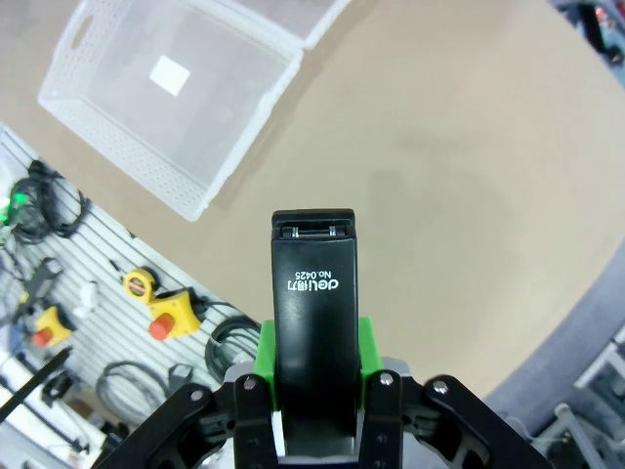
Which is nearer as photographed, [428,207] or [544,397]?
[428,207]

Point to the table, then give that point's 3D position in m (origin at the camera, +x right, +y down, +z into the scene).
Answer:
[440, 195], at (0.154, -0.055, 0.406)

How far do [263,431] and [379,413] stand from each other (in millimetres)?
31

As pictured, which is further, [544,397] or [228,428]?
[544,397]

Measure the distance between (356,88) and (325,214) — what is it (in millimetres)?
314

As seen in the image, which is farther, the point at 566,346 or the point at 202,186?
the point at 566,346

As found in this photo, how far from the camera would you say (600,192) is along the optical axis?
377mm

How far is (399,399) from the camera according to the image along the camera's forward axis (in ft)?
0.306

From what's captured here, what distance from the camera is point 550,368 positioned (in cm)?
149.0

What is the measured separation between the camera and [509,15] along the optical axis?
0.324 m

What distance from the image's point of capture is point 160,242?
0.462 metres

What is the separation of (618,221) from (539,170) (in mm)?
176

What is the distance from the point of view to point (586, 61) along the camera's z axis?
32.4 cm

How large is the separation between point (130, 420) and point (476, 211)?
94.0 cm

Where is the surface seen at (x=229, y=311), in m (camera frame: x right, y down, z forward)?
(-0.156, 0.129, 0.640)

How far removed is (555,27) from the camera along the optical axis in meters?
0.318

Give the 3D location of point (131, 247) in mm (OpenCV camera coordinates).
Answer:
(-352, 11, 624)

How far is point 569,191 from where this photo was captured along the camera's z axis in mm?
384
